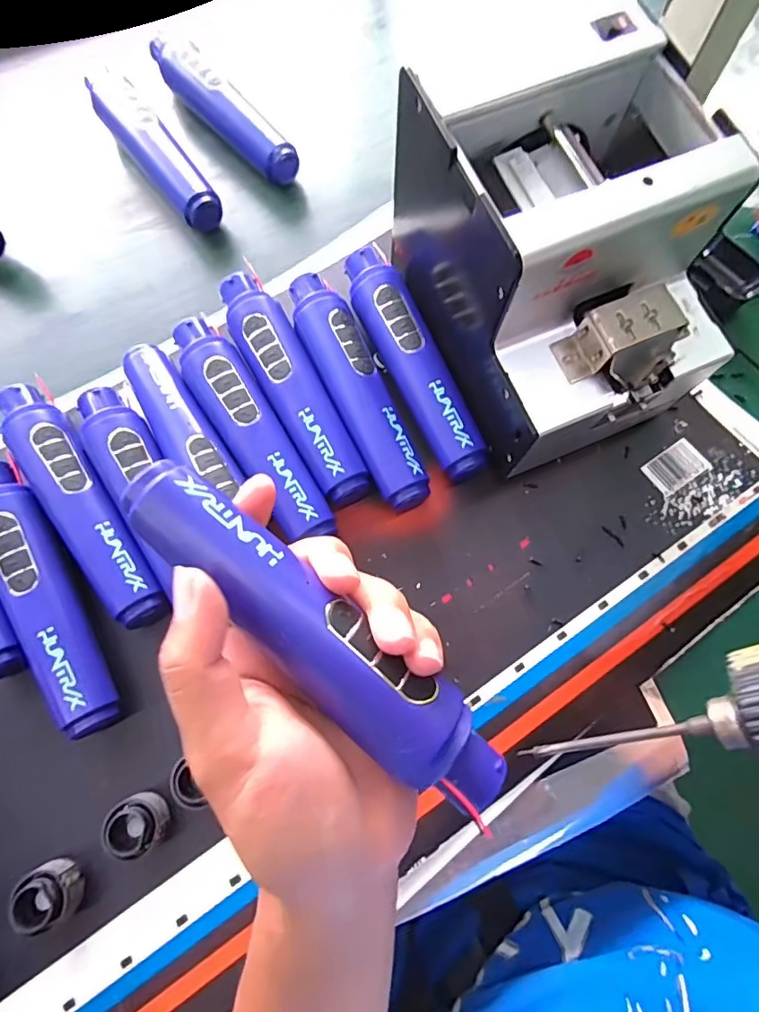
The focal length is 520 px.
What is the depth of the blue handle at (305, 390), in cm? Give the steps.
Endpoints: (231, 274), (362, 498)
Physical size: about 17.3 cm
Size in pixels = sqrt((362 - 231)^2 + (498 - 274)^2) = 259 px
Distance from the camera = focal length * physical size / size in pixels = 520 * 17.3 / 259 = 34.7 cm
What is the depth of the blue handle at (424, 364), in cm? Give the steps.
Endpoints: (356, 250), (473, 475)
Physical size: about 17.1 cm
Size in pixels = sqrt((473 - 356)^2 + (475 - 250)^2) = 254 px
Distance from the camera = focal length * physical size / size in pixels = 520 * 17.1 / 254 = 35.0 cm
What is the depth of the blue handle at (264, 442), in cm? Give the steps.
Endpoints: (183, 321), (315, 535)
Physical size: about 16.3 cm
Size in pixels = sqrt((315 - 183)^2 + (535 - 321)^2) = 251 px
Distance from the camera = focal length * physical size / size in pixels = 520 * 16.3 / 251 = 33.8 cm
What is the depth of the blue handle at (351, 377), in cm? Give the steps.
Endpoints: (299, 276), (417, 506)
Physical size: about 17.2 cm
Size in pixels = sqrt((417 - 299)^2 + (506 - 276)^2) = 259 px
Distance from the camera = focal length * physical size / size in pixels = 520 * 17.2 / 259 = 34.5 cm
